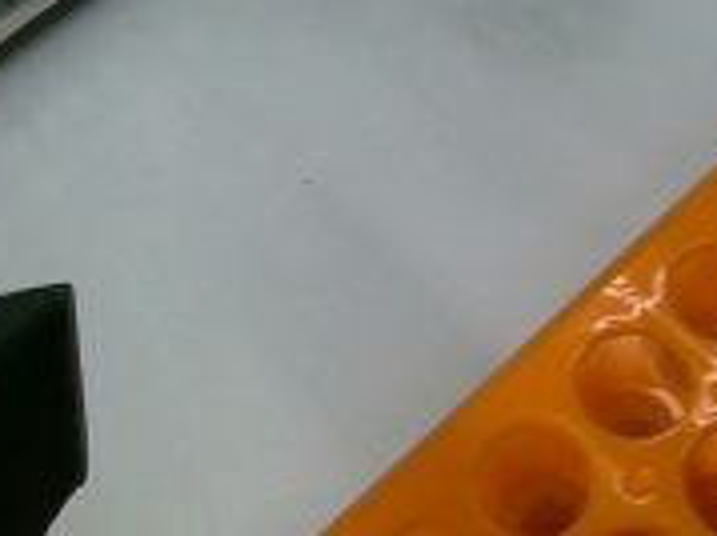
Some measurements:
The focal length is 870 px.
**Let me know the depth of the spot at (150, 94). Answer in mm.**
approximately 264 millimeters

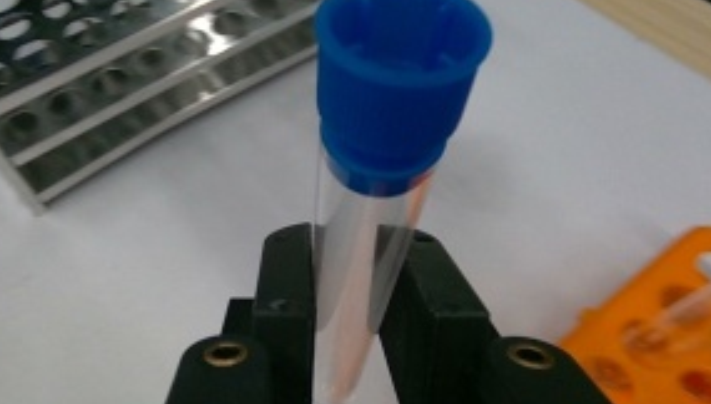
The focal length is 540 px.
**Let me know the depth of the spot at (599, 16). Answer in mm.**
approximately 369 millimeters

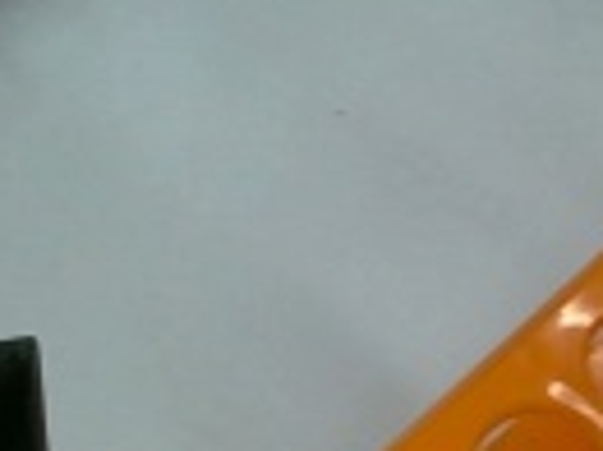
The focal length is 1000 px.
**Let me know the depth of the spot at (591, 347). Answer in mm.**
approximately 135 millimeters

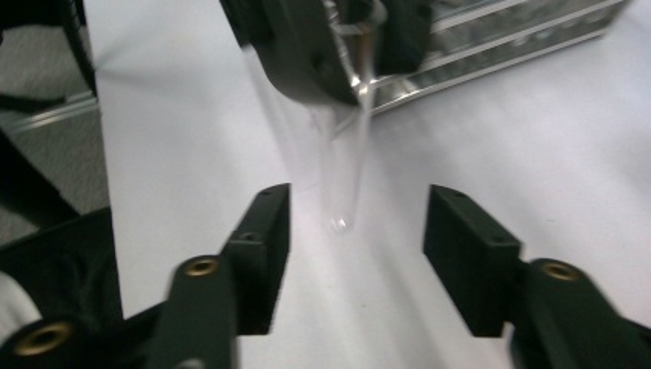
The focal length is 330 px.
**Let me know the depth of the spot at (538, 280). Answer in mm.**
approximately 63 millimeters

